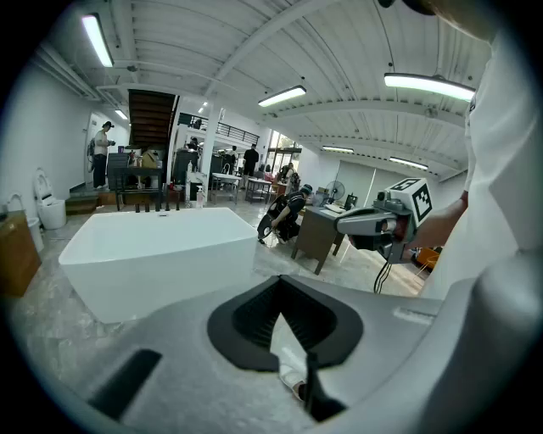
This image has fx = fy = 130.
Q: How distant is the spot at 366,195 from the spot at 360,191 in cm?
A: It comes to 33 cm.
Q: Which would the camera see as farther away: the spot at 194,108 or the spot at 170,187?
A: The spot at 194,108 lies farther out.
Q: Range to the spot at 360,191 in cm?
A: The camera is 498 cm from the spot at 360,191.
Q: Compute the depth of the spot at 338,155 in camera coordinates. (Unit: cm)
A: Around 528 cm.
